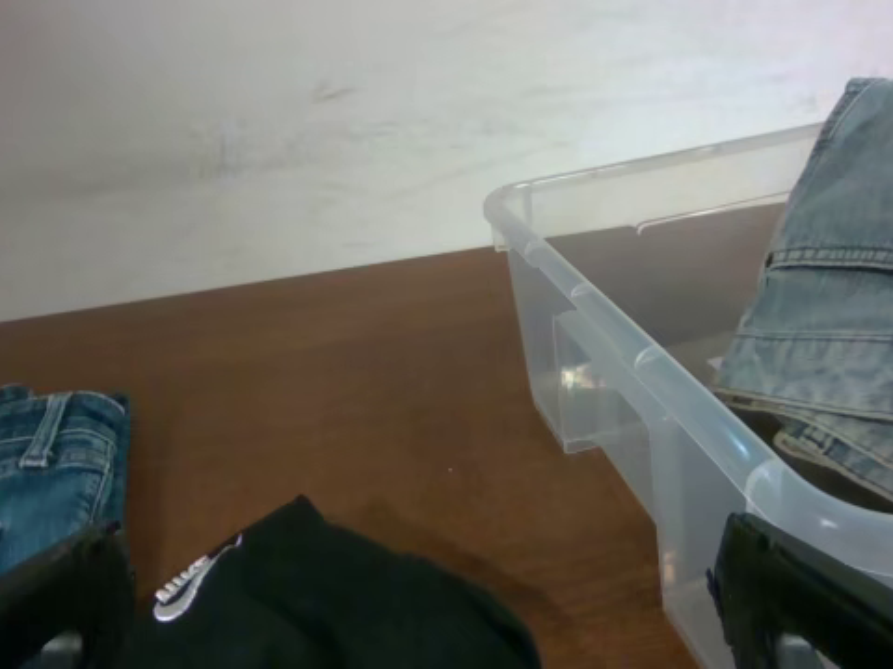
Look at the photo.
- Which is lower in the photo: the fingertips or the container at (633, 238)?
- the fingertips
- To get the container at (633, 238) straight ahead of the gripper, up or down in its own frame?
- down
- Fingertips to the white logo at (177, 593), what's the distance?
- approximately 7.2 in
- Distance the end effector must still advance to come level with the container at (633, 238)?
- approximately 10.9 in
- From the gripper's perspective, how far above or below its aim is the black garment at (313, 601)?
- down by 5.0 in
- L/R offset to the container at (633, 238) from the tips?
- right by 4.8 in
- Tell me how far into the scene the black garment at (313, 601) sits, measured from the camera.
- approximately 9.4 in
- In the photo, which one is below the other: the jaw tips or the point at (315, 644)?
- the point at (315, 644)
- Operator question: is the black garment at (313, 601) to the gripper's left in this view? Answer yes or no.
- yes
